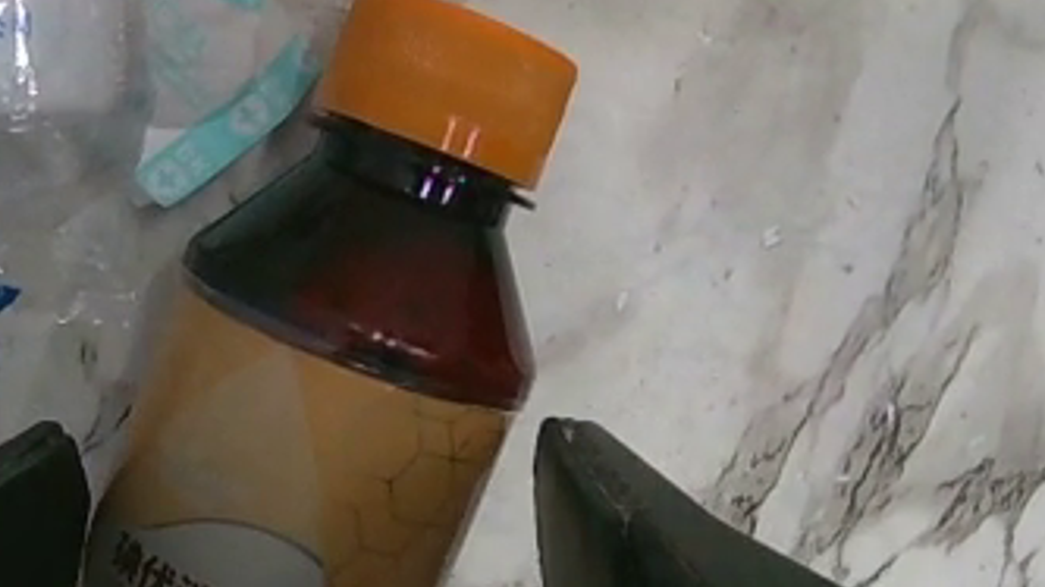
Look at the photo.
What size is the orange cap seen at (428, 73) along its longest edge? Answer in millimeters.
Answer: 27 millimeters
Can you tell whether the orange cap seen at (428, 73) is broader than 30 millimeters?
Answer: nope
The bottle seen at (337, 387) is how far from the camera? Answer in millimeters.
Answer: 130 millimeters
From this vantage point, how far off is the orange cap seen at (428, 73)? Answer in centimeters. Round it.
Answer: 14 centimeters
